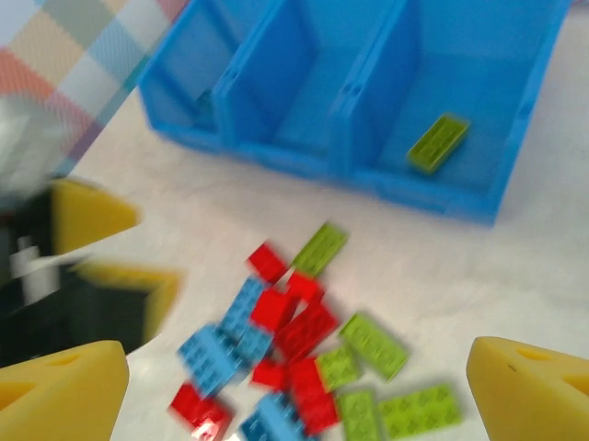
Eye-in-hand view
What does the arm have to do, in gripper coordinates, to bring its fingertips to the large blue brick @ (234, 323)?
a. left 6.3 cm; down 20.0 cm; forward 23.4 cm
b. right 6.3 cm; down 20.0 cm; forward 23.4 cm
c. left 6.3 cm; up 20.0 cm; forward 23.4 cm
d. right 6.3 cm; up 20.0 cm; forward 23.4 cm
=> a
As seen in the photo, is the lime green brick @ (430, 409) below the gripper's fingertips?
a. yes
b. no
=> a
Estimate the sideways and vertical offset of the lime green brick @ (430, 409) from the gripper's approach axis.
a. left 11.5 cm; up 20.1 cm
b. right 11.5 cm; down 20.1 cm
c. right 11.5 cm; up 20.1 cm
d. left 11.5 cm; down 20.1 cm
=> b
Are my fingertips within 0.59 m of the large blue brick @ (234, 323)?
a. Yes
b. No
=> a
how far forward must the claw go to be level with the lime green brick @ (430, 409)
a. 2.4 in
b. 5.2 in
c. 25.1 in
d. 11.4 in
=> b
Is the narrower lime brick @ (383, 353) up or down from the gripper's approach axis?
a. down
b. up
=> a
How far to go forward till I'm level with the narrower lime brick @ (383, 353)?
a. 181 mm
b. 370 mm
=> a
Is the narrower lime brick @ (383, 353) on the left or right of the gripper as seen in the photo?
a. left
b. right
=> b
